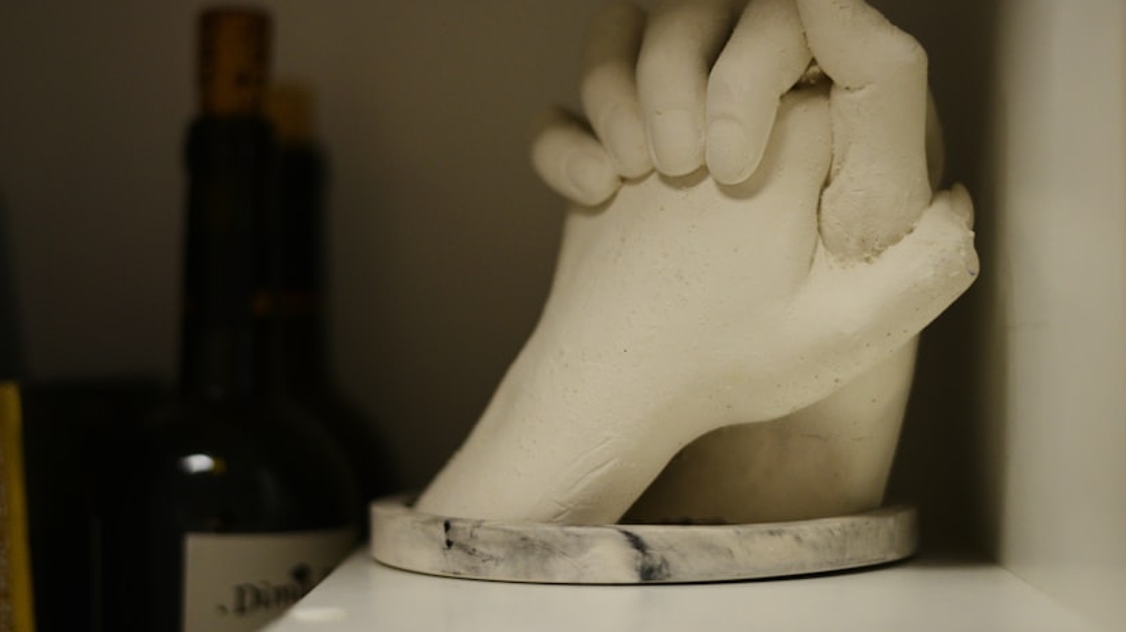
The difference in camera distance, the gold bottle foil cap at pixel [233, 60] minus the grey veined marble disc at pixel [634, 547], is 0.128 m.
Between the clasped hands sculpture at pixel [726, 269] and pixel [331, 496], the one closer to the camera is the clasped hands sculpture at pixel [726, 269].
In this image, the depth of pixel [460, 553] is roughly 0.586 m.
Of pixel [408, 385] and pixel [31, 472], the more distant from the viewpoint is pixel [408, 385].
